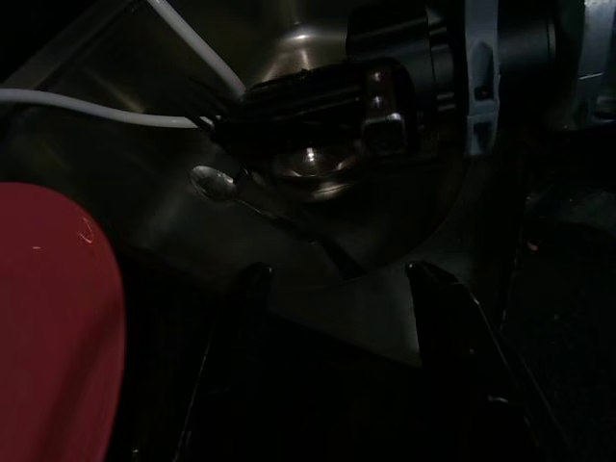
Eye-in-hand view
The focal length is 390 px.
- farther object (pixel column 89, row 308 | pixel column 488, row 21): pixel column 89, row 308
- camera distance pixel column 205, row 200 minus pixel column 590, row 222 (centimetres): 33.8
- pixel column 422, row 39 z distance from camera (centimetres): 11.8
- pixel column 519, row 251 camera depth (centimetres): 13.7
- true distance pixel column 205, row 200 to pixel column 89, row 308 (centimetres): 33.4
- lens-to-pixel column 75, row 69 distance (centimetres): 35.4
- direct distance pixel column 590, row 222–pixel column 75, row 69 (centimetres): 40.6
